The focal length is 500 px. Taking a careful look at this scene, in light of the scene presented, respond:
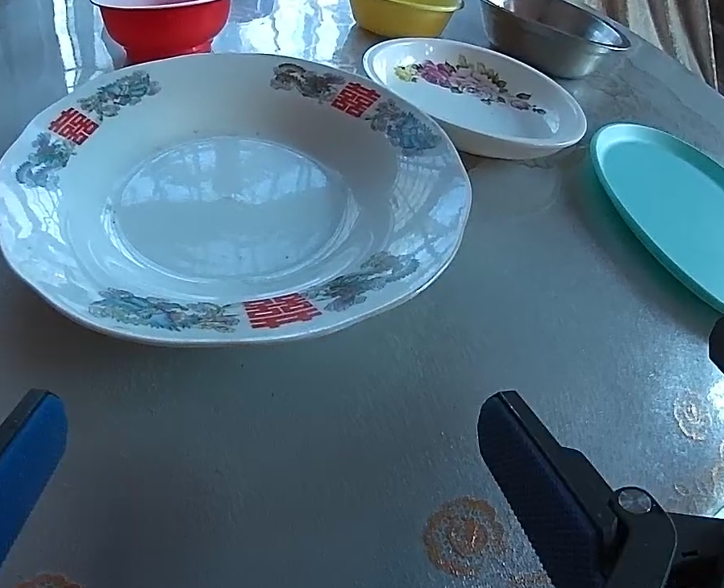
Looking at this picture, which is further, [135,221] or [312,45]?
[312,45]

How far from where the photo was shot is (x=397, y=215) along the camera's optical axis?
0.198m

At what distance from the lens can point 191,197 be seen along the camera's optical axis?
8.16 inches

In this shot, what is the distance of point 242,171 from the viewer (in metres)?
0.225

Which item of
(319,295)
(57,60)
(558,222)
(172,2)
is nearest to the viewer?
(319,295)

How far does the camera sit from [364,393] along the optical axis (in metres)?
0.171

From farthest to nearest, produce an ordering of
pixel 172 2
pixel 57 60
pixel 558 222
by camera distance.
1. pixel 172 2
2. pixel 57 60
3. pixel 558 222

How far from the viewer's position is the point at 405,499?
148 mm

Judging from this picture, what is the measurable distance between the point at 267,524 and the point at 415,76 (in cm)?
30.7

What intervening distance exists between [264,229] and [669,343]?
20.3cm

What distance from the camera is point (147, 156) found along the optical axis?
218 millimetres

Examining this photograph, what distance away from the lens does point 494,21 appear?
15.44 inches

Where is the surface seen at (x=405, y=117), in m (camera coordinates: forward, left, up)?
(0.232, -0.024, 0.086)

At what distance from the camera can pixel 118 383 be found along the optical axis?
6.02 inches

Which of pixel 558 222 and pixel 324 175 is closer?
pixel 324 175

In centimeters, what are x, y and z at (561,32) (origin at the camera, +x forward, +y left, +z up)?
(35.9, -18.2, 21.5)

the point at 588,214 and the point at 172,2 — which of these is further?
the point at 172,2

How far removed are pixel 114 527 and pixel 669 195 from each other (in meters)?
0.362

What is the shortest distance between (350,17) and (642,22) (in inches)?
44.41

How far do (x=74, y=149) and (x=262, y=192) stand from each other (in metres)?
0.090

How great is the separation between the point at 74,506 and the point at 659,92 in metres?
0.625

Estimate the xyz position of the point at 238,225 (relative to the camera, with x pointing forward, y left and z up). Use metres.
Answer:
(0.200, 0.051, 0.028)

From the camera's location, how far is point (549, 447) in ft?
0.292
